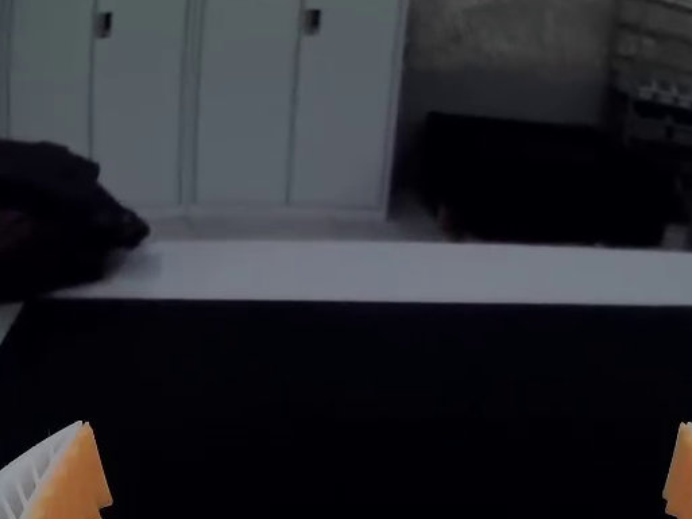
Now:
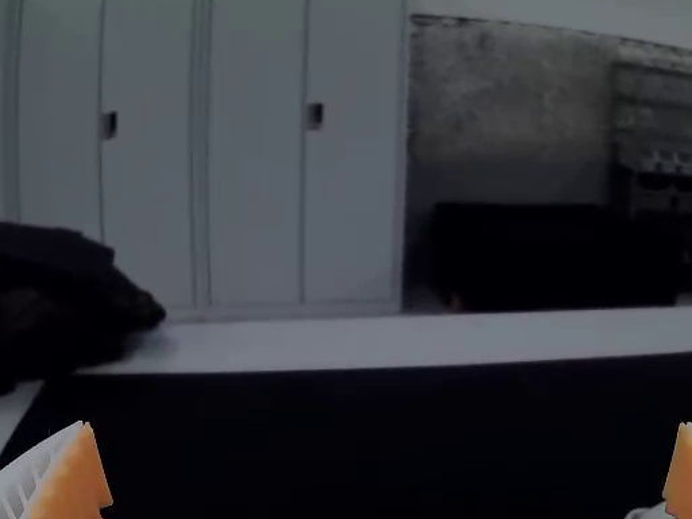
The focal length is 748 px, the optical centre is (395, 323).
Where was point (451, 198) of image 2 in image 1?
[444, 109]
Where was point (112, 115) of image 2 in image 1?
[107, 15]
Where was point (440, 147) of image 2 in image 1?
[436, 58]
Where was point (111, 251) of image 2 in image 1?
[96, 166]
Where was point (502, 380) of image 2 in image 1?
[493, 323]
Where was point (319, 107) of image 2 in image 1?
[316, 12]
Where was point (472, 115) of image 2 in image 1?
[471, 29]
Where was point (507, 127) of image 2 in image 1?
[506, 44]
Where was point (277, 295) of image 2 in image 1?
[262, 197]
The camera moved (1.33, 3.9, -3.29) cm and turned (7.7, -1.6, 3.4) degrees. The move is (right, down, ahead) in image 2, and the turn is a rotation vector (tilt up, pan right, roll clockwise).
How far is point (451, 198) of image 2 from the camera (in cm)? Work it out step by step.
Match in image 1: (444, 109)
Lens distortion: too large to triangulate
Depth: about 403.5 cm
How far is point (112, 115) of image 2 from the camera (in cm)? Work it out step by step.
Match in image 1: (107, 15)
Lens distortion: too large to triangulate
Depth: about 319.1 cm
